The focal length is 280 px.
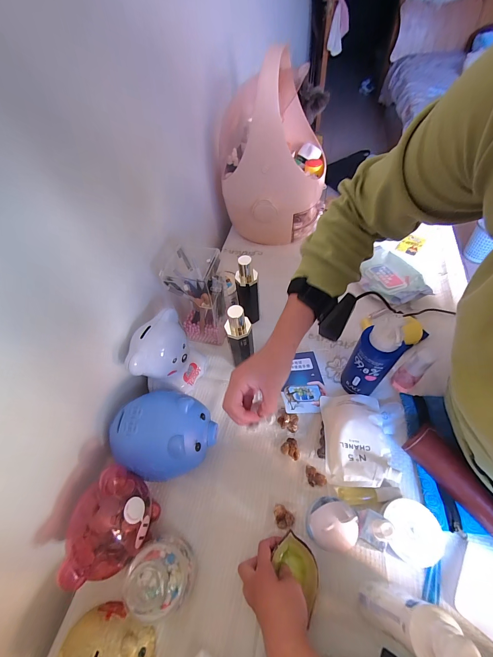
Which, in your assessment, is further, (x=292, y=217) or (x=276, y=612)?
(x=292, y=217)

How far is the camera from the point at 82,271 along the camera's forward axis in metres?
0.737

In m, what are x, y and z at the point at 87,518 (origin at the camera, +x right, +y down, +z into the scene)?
(-0.217, 0.259, 0.384)

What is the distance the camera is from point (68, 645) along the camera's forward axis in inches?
12.92

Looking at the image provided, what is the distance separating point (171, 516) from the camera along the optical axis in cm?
44.9

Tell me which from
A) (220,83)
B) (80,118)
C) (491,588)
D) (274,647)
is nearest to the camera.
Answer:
(274,647)

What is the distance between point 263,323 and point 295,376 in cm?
17.4

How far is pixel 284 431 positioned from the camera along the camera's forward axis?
51.5 centimetres

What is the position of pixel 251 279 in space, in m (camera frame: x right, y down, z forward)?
(0.009, -0.099, 0.567)

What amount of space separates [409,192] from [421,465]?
417 millimetres

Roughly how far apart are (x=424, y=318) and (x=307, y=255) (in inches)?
15.56

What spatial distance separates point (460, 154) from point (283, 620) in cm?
48.4

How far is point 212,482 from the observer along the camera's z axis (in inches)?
18.84

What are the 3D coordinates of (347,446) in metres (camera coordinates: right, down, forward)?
(0.167, 0.195, 0.464)

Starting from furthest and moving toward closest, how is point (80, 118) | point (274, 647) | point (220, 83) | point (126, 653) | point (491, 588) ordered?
1. point (220, 83)
2. point (80, 118)
3. point (491, 588)
4. point (126, 653)
5. point (274, 647)

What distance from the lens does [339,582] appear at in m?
0.399

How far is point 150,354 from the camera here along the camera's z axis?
1.572ft

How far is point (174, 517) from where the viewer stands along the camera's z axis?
0.449 meters

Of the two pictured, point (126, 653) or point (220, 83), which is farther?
point (220, 83)

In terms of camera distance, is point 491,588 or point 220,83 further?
point 220,83

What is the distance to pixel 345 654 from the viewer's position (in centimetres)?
35.4

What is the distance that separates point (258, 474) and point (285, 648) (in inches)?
8.45

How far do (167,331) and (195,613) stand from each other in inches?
16.19
